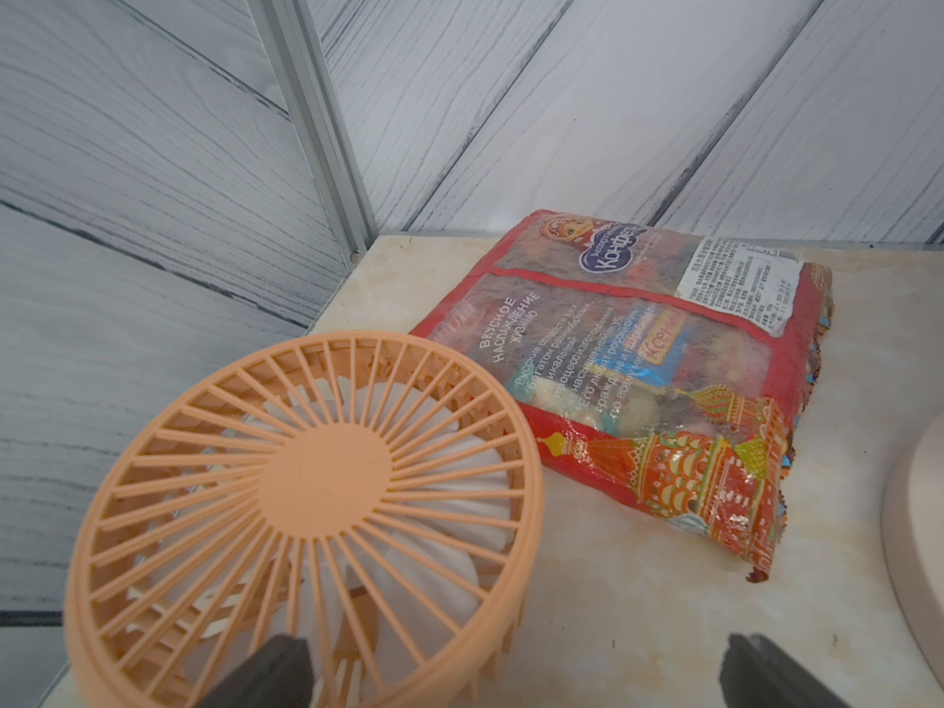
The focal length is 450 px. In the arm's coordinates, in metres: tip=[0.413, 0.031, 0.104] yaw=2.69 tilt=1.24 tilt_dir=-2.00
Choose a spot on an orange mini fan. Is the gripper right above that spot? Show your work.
Orange mini fan: at (327, 474)
Spot straight below the gripper: (499, 654)
Error right in the picture ~ -0.055 m
Error up in the picture ~ 0.050 m
Picture right, in the arm's axes = (cos(yaw), sin(yaw)) = (cos(2.69), sin(2.69)) = (-0.900, 0.436)
Picture up, in the arm's axes = (-sin(yaw), cos(yaw)) = (-0.436, -0.900)
Move = error right * picture right + error up * picture up = -0.055 * (-0.900, 0.436) + 0.050 * (-0.436, -0.900) = (0.028, -0.069) m
New position = tip + move = (0.413, 0.031) + (0.028, -0.069) = (0.441, -0.038) m
Distance to move = sqrt(0.028**2 + (-0.069)**2) = 0.074 m
Lined up (within 0.02 m)? 0.074 >= 0.02, so no
